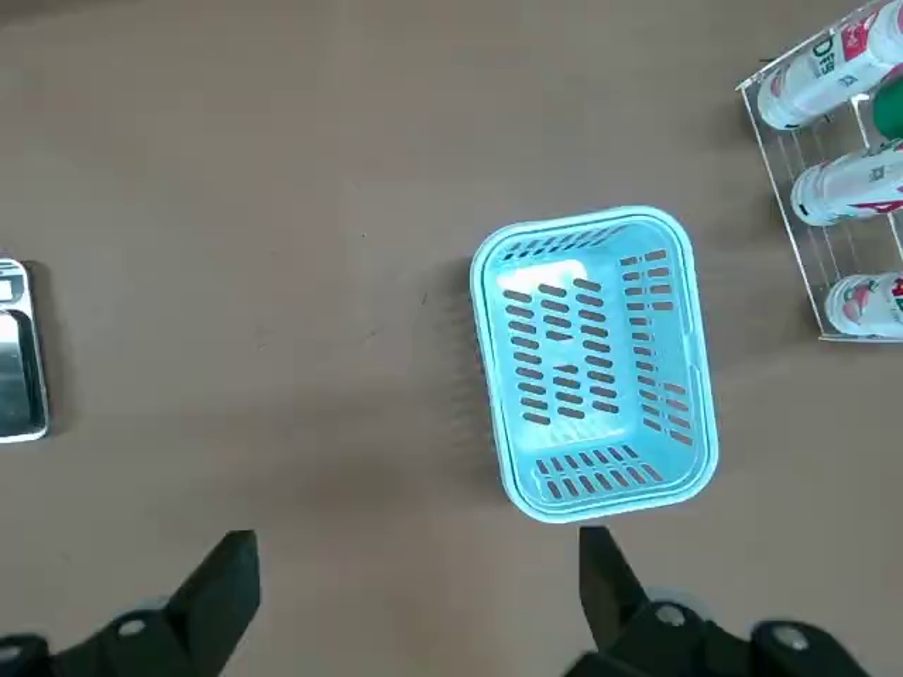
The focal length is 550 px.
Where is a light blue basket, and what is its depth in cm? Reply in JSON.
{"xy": [587, 299], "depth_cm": 63.5}
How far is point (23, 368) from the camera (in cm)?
60.1
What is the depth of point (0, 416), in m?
0.603
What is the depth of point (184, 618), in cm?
10.5
